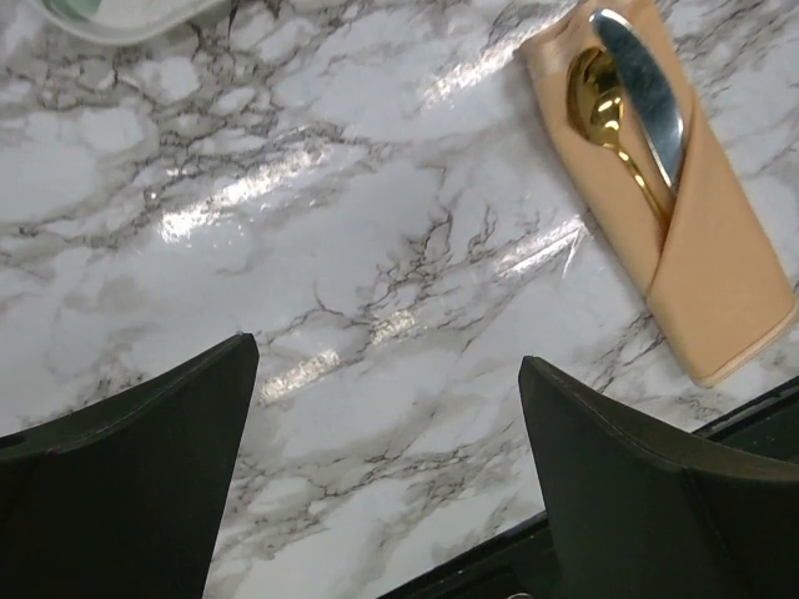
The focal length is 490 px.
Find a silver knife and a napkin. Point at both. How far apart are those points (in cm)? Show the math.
Silver knife: pixel (644, 81), depth: about 27.4 cm
Napkin: pixel (708, 275), depth: about 29.9 cm
Difference in the image plane: about 12.0 cm
Depth difference = 29.9 - 27.4 = 2.5 cm
Distance = sqrt(difference in the image plane^2 + depth difference^2) = sqrt(12.0^2 + 2.5^2) = 12.3 cm
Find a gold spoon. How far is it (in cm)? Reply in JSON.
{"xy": [594, 105], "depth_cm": 27.2}
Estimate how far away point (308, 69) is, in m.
0.27
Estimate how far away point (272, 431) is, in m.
0.31
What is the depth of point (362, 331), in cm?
30.6
